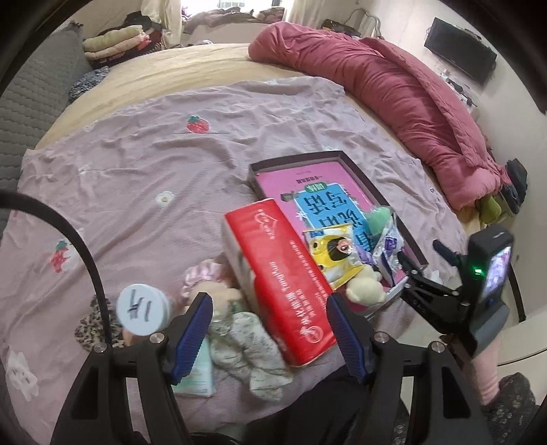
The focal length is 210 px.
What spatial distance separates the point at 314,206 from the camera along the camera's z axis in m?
0.36

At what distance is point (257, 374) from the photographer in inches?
7.12

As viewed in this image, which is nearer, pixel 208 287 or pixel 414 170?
pixel 208 287

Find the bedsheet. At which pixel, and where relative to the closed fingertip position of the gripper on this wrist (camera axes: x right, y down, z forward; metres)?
(137,164), offset (-0.278, -0.189, 0.222)

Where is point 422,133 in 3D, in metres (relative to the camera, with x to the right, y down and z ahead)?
(0.494, -0.344, 0.487)

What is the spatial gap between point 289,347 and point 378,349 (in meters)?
0.13

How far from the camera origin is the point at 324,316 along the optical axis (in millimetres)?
188

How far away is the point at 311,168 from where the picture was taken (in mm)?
408

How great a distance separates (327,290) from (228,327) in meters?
0.11

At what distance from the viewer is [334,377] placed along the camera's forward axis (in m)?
0.26

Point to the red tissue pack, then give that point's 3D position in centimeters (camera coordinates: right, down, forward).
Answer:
[284, 284], at (1.3, 4.4, 19.9)

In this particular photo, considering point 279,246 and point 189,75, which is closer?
point 279,246

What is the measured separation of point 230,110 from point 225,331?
20.74 inches

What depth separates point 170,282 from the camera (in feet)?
0.87

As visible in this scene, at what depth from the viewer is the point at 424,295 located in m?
0.18

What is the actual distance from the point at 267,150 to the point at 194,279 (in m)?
0.31

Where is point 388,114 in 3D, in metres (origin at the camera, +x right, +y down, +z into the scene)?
(0.440, -0.464, 0.592)

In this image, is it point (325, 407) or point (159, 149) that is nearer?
point (325, 407)

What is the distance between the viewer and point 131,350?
65 millimetres
